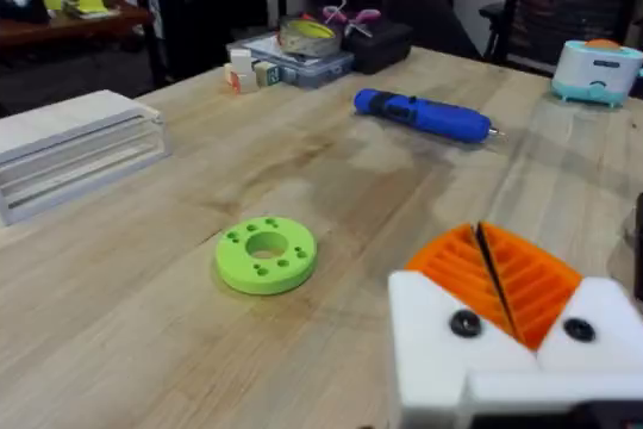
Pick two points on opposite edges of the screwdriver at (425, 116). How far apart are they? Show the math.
Physical size ≈ 4.3 cm
Edges: (422, 130), (430, 100)
Apparent size = √((430 − 422)² + (130 − 100)²) = 31 px
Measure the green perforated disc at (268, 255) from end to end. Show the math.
Physical size ≈ 8.6 cm
Edges: (216, 255), (316, 255)
Apparent size = 316 − 216 = 100 px
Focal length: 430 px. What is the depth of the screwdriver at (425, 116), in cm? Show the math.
Distance from the camera = focal length × physical size / apparent size = 430 × 4.3 / 31 = 59.6 cm
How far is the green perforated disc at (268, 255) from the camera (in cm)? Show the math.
Distance from the camera = focal length × physical size / apparent size = 430 × 8.6 / 100 = 37.0 cm
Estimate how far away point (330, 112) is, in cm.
66.6
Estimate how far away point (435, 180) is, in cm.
53.5
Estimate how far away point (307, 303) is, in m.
0.365
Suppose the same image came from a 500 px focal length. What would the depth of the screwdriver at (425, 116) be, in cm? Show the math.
Distance from the camera = focal length × physical size / apparent size = 500 × 4.3 / 31 = 69.4 cm
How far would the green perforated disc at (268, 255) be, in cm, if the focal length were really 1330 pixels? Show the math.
Distance from the camera = focal length × physical size / apparent size = 1330 × 8.6 / 100 = 114.4 cm
